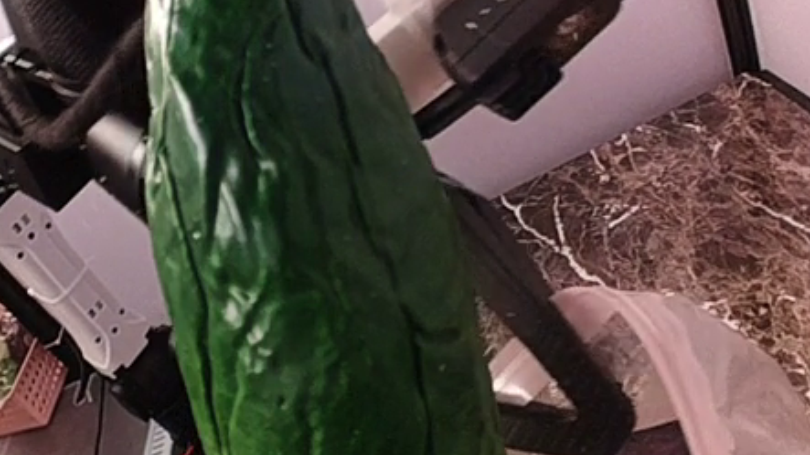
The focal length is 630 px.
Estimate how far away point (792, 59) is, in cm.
58.9
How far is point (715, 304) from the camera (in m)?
0.46
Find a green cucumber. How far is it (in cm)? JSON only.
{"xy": [311, 265], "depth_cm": 6.4}
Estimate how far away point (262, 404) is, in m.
0.07
